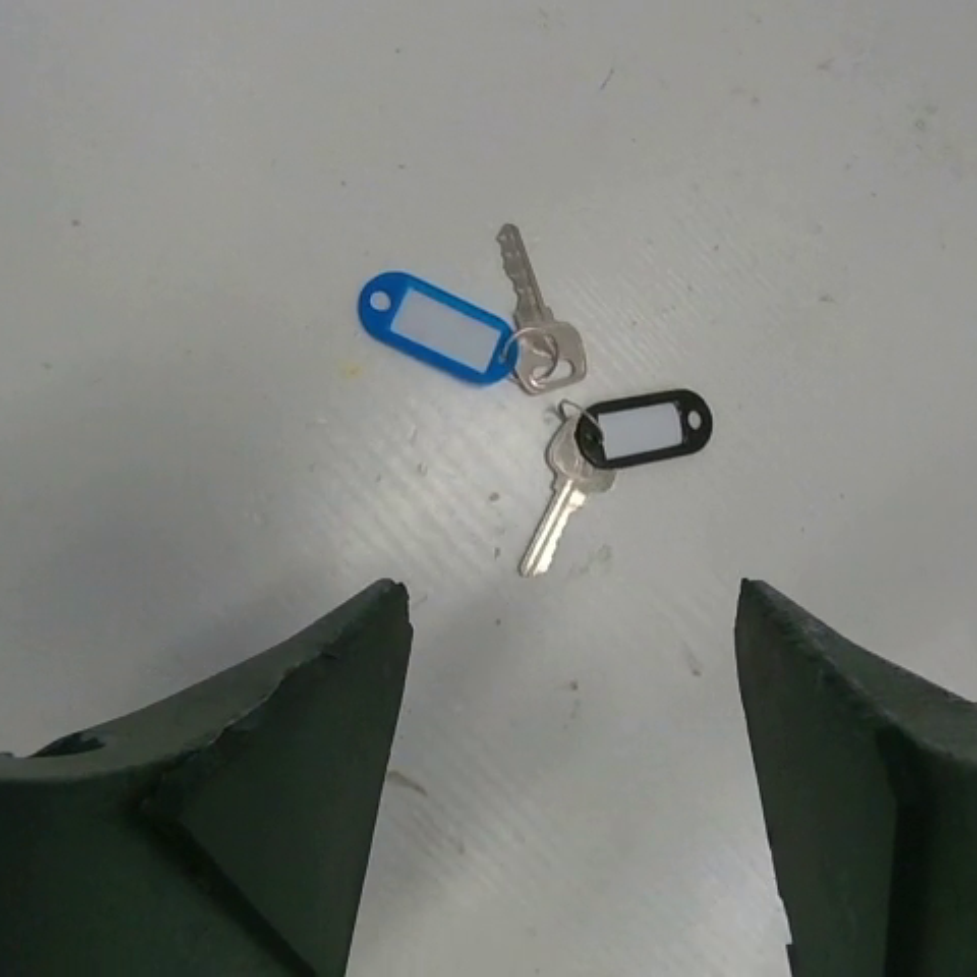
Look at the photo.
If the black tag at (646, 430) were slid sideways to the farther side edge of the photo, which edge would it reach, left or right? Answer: Left
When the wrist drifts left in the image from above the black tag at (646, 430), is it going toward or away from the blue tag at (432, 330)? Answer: Toward
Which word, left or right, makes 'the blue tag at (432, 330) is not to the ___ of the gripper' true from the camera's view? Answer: Right
